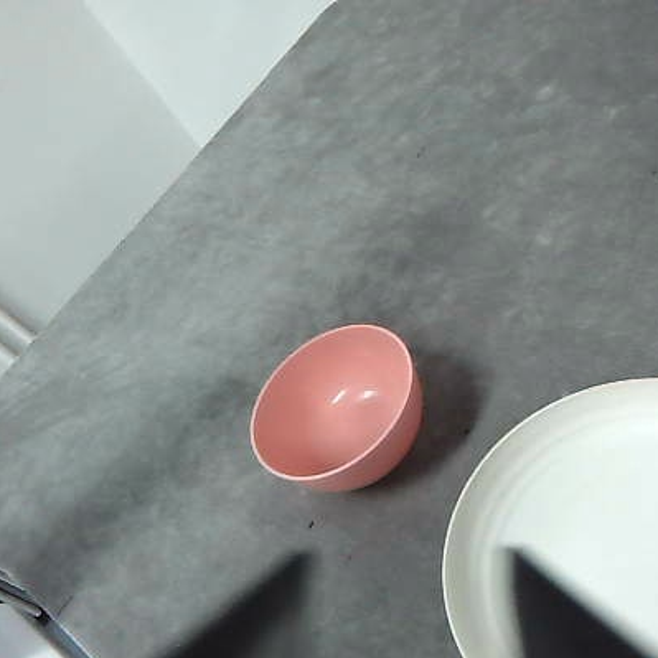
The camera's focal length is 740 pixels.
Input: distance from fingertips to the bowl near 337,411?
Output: 0.410 meters
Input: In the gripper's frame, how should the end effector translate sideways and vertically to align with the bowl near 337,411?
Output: left: 0.048 meters; down: 0.132 meters
